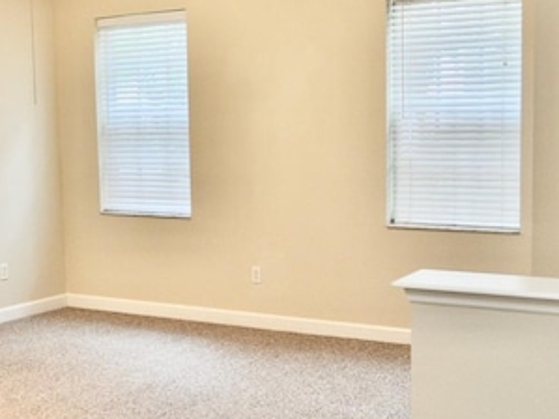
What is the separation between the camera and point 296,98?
573cm

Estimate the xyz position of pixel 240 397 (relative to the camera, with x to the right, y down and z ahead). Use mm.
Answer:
(-207, 984, 4467)

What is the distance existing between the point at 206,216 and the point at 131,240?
71cm

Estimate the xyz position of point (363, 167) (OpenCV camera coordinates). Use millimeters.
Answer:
(532, -266, 5540)

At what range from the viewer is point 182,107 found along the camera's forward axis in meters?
6.22

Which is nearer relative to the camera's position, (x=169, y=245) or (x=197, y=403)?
(x=197, y=403)

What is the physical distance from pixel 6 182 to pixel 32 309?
39.2 inches

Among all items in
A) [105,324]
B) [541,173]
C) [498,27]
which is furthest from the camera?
[105,324]

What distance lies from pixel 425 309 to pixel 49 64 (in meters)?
4.62

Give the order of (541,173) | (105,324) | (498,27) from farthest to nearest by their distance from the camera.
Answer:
(105,324), (498,27), (541,173)

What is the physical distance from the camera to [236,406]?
170 inches

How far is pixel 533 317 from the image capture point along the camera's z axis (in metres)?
2.71

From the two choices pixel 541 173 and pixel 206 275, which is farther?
pixel 206 275

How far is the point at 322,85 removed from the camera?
563 cm

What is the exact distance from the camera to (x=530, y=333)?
2727mm

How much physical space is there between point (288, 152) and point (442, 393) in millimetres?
3113

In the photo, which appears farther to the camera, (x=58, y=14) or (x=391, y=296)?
(x=58, y=14)

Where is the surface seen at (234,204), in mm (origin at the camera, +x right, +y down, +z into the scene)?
(-317, -32, 6020)

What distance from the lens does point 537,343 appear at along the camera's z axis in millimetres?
2719

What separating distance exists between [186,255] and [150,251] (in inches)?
12.6

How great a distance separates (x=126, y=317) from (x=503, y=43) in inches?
129

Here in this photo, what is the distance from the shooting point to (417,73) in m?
5.36

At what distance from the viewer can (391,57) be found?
17.8 ft
